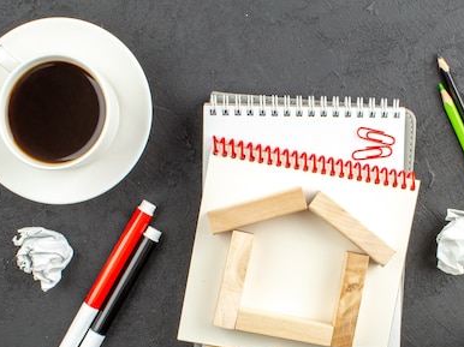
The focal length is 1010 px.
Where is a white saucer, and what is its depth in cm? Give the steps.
Position in the image: (107, 66)
Endpoints: (13, 191), (107, 33)
Size in the image = sqrt((107 - 13)**2 + (191 - 33)**2) = 184 px
Physical size ~ 12.7 cm
Distance from the camera = focal length * physical size / size in the image = 1010 * 12.7 / 184 = 69.7 cm
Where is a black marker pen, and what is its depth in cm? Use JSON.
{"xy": [105, 319], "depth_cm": 75.1}
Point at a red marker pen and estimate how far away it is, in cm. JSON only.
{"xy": [100, 289], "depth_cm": 74.9}
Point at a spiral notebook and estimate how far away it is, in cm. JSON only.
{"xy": [301, 231], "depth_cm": 73.7}
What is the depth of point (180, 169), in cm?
75.4
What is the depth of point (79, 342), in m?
0.758
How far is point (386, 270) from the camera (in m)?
0.740
